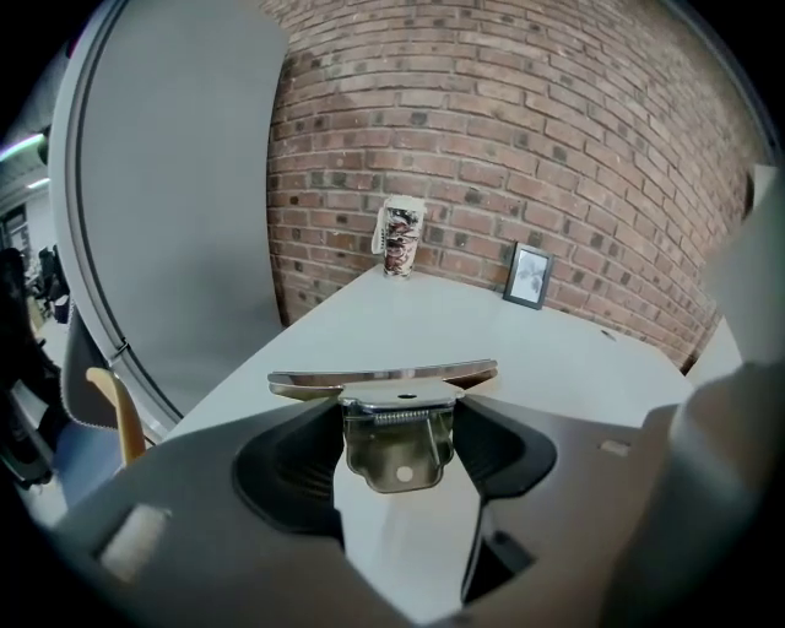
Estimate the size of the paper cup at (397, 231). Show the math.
Real size ~ 17.4 cm
Opposite edges: (387, 274), (406, 197)
Size in pixels = sqrt((406 - 387)**2 + (274 - 197)**2) = 79 px
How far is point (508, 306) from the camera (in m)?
0.414
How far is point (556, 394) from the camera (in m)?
0.194
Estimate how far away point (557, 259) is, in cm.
39.9
